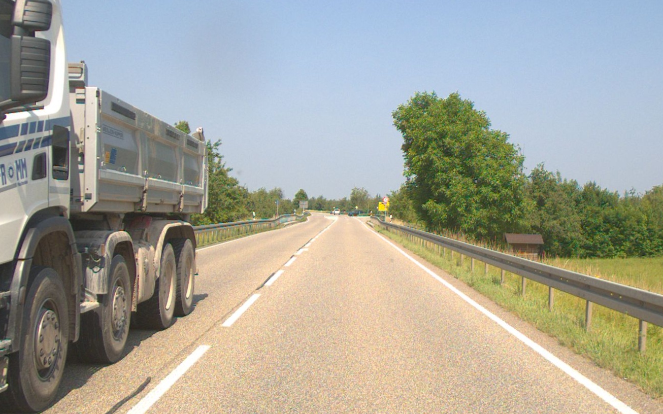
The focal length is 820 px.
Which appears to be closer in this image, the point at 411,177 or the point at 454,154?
the point at 454,154

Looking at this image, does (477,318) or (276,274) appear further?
(276,274)

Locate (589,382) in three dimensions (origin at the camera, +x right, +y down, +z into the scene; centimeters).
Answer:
(234, 152, 735)

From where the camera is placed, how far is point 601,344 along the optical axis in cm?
899

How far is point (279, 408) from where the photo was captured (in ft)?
20.9

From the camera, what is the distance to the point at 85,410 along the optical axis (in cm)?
624

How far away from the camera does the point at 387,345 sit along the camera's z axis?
9314 mm

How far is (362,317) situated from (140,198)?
13.0ft

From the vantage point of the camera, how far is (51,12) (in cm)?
662

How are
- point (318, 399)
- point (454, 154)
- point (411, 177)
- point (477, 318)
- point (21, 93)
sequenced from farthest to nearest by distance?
point (411, 177)
point (454, 154)
point (477, 318)
point (318, 399)
point (21, 93)

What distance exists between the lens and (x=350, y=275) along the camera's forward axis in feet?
63.6

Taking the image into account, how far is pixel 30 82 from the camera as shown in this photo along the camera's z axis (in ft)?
23.7

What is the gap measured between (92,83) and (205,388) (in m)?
2.58

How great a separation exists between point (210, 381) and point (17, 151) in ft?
8.30

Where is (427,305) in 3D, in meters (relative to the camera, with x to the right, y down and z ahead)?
(1.59, 1.55, 13.43)

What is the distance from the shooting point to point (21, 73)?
7146 millimetres

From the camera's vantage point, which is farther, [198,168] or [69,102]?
[198,168]

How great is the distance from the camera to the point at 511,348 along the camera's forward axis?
30.3 feet

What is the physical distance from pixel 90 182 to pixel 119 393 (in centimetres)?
178

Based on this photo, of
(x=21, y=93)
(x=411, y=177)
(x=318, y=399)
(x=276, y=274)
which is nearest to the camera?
(x=21, y=93)

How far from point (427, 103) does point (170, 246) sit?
156 feet

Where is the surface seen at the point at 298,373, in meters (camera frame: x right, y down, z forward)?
(-0.31, 1.50, 7.77)

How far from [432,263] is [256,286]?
884 cm
